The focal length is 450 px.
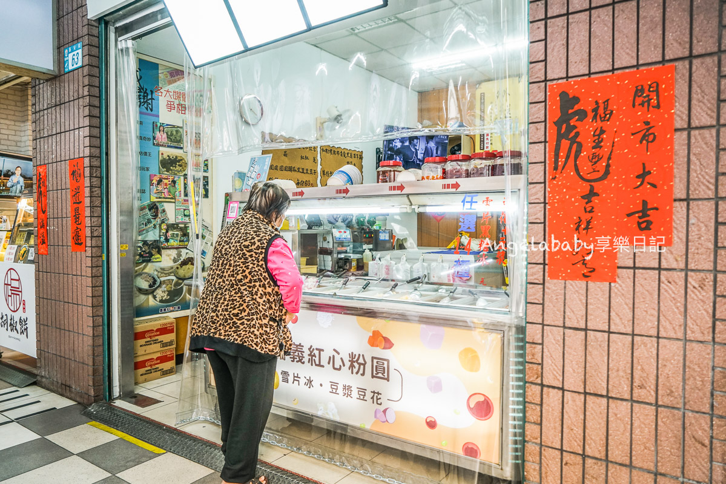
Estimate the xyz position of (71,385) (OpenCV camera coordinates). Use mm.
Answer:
(-2387, 1173, 3701)

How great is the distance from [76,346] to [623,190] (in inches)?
155

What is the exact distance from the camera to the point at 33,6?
3.52m

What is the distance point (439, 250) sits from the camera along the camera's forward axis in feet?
12.1

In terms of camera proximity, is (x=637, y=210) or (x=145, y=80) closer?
(x=637, y=210)

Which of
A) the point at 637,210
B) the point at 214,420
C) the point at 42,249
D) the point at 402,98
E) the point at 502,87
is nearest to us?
the point at 637,210

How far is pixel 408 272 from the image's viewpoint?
3174mm

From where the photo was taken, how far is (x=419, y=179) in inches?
108

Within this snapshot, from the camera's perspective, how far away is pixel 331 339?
273 cm

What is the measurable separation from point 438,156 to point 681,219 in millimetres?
1635

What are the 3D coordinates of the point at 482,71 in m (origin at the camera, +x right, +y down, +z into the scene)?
(0.58, -0.83, 2.18)

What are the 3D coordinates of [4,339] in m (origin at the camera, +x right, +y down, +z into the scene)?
(-3.75, 1.02, 4.73)

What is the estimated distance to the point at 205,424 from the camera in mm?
3148

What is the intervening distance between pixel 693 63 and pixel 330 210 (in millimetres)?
2010

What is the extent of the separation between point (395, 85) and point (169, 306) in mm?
3273

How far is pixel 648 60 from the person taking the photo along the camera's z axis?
1585mm

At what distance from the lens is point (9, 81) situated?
5.06 metres

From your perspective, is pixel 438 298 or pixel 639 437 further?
pixel 438 298

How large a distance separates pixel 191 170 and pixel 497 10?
2.20m

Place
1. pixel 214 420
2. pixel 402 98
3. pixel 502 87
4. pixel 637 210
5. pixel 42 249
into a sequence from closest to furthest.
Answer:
pixel 637 210 < pixel 502 87 < pixel 402 98 < pixel 214 420 < pixel 42 249

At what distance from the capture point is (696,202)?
1525mm

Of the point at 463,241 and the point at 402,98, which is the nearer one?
the point at 402,98

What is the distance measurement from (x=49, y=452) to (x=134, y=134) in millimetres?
2307
